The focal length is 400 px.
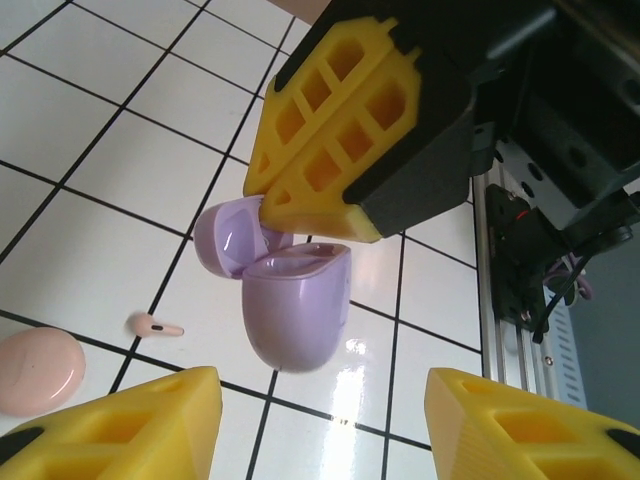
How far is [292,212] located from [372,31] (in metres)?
0.051

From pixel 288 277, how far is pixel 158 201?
26.8cm

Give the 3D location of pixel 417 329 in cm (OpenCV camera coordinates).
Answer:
(9.3, 8.2, 37.1)

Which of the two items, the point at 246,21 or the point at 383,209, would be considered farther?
the point at 246,21

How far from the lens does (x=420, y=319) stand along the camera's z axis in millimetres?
378

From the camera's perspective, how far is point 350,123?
0.336 feet

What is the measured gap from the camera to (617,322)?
515mm

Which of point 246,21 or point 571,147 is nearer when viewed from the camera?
point 571,147

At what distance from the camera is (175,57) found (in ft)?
1.353

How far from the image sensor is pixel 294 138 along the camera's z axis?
0.371ft

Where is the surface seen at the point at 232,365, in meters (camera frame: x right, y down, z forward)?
(-0.062, 0.089, 0.286)

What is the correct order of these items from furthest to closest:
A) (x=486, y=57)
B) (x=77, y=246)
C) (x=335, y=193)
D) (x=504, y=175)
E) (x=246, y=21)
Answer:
(x=504, y=175) → (x=246, y=21) → (x=77, y=246) → (x=335, y=193) → (x=486, y=57)

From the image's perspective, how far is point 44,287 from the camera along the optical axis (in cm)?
25.9

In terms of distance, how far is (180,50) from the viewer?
0.420 meters

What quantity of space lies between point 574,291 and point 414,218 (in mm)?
462

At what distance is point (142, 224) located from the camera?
309 millimetres

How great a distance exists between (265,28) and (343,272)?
1.601 feet

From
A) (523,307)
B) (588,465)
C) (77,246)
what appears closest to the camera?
(588,465)

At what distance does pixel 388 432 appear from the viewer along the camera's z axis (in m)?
0.310

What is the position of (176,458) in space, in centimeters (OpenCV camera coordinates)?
(-2.4, 3.6, 6.5)

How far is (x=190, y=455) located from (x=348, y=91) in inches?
3.53

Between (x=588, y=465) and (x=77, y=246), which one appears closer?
(x=588, y=465)

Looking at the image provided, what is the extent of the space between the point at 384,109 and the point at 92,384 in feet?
0.808
